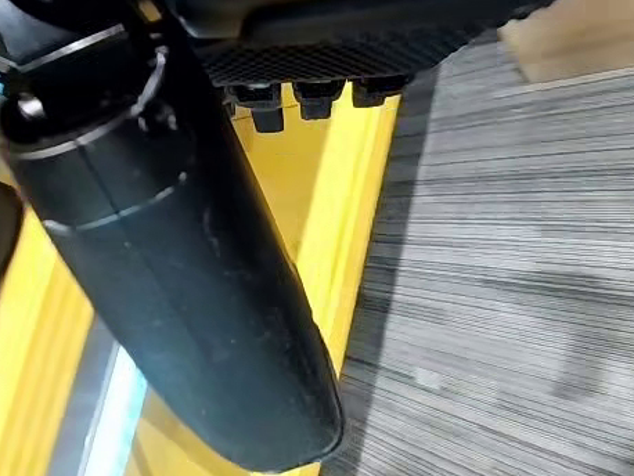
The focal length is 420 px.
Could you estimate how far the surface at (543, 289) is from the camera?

664 mm.

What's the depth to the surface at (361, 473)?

765 mm.

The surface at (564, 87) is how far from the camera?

723 mm.

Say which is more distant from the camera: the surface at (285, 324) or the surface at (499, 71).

The surface at (499, 71).

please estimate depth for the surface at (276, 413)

76 mm.

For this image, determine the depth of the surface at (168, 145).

51 mm.

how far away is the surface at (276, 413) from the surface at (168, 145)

51 mm.

